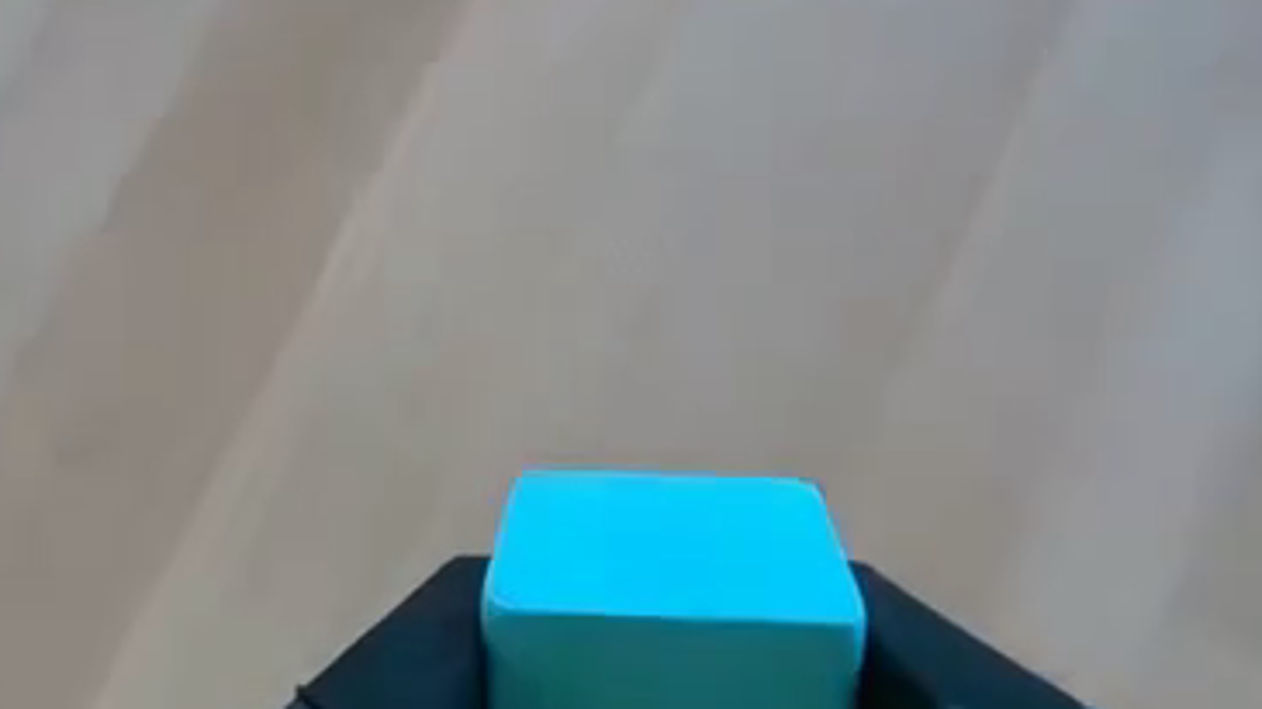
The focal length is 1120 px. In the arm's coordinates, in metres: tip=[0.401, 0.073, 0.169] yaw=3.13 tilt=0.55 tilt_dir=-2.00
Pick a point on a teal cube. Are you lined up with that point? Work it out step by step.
Teal cube: pixel (675, 693)
Where the gripper would land: (663, 616)
Error right in the picture ≈ -0.006 m
Error up in the picture ≈ -0.005 m
Picture right, in the arm's axes = (cos(yaw), sin(yaw)) = (cos(3.13), sin(3.13)) = (-1.000, 0.012)
Picture up, in the arm's axes = (-sin(yaw), cos(yaw)) = (-0.012, -1.000)
Move = error right × picture right + error up × picture up = -0.006 × (-1.000, 0.012) + (-0.005) × (-0.012, -1.000) = (0.006, 0.005) m
Goal = tip + move = (0.401, 0.073) + (0.006, 0.005) = (0.407, 0.078) m
Distance to move = √(0.006² + 0.005²) = 0.008 m
Lined up (within 0.02 m)? 0.008 < 0.02, so yes
